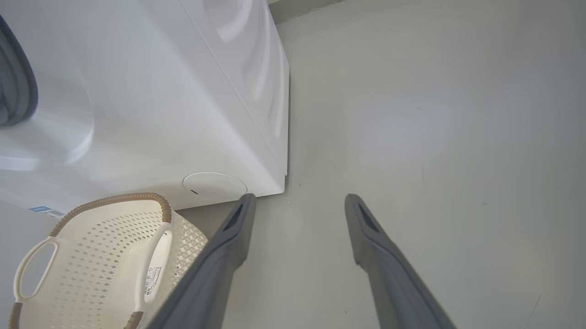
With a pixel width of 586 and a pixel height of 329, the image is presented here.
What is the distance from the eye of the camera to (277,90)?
46.2cm

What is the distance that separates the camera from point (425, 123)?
40.8cm

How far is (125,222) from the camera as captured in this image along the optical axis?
428 millimetres

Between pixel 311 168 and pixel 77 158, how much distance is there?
14.65 inches

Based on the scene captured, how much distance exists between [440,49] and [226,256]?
615 millimetres

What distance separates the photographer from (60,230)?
39.0cm

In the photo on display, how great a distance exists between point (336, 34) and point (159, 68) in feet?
1.96

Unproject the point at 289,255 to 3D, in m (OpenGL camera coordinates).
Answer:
(-0.006, -0.155, -0.370)

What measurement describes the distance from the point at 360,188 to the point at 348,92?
245mm

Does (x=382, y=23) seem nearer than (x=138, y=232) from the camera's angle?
No

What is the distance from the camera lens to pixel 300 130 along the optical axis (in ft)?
1.65

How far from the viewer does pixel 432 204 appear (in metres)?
0.34

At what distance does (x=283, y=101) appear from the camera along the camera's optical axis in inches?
19.35

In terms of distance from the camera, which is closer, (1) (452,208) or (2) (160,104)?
(2) (160,104)

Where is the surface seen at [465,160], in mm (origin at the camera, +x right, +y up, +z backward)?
(277, 4, -353)

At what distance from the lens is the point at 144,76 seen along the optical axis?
0.675ft

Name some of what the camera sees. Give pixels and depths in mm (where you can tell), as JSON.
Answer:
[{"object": "basket", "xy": [91, 256], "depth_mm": 432}, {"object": "grey door seal", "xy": [13, 82]}]

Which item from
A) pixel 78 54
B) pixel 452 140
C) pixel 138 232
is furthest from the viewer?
pixel 138 232
